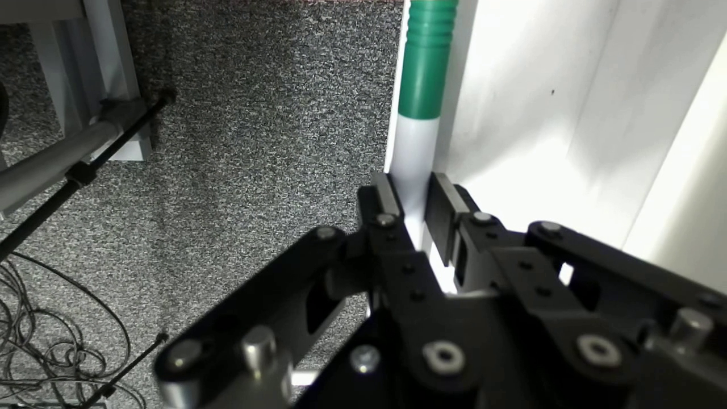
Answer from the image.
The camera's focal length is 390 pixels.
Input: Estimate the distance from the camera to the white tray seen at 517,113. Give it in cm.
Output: 16.2 cm.
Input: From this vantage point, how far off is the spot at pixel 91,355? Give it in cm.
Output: 108.8 cm.
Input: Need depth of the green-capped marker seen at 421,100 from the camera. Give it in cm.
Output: 15.4 cm.
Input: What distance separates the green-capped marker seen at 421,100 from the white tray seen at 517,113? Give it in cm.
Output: 4.2 cm.
